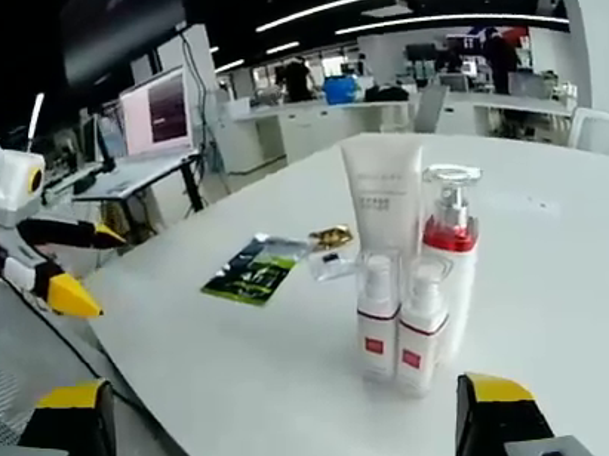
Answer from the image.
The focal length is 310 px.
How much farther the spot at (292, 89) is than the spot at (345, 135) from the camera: 4.9 feet.
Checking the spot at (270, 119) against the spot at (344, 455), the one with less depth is the spot at (344, 455).
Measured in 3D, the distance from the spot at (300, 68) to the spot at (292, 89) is 1.1 feet.
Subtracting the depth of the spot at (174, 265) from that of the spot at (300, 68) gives 11.9 feet.
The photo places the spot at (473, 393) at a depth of 0.3 feet.
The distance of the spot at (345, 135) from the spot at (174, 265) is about 8.2 feet.
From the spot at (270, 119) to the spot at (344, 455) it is 13.3 feet.
